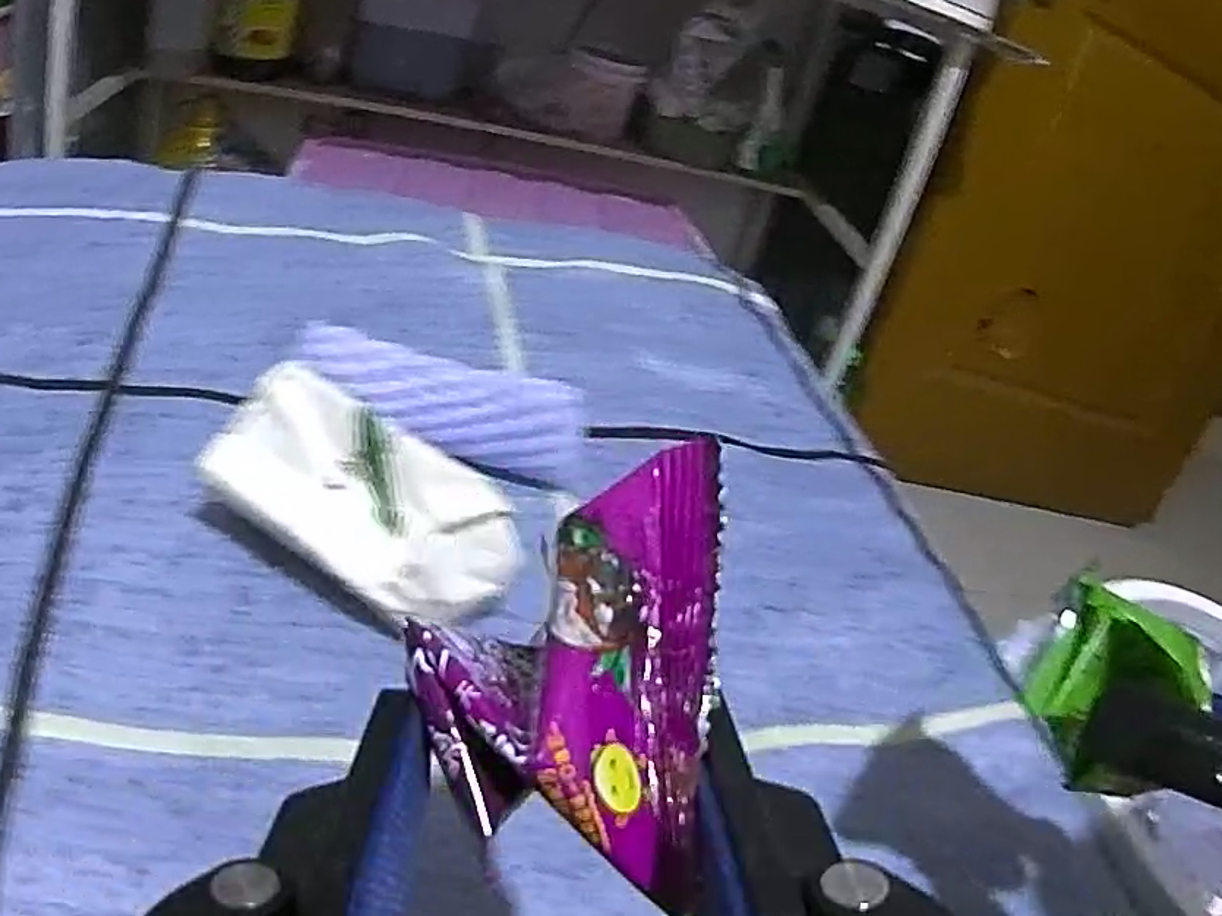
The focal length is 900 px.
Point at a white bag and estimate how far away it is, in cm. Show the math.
Pixel: (390, 514)
Endpoints: (240, 408), (500, 595)
Size in the image = sqrt((500 - 240)^2 + (595 - 408)^2) = 320 px
True size ≈ 9.6 cm
Distance from the camera = focal length * true size / size in the image = 900 * 9.6 / 320 = 27.0 cm
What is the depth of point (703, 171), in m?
1.24
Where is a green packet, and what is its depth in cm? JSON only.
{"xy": [1105, 640], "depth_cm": 17.5}
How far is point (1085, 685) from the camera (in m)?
0.17
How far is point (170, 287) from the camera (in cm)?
38.3
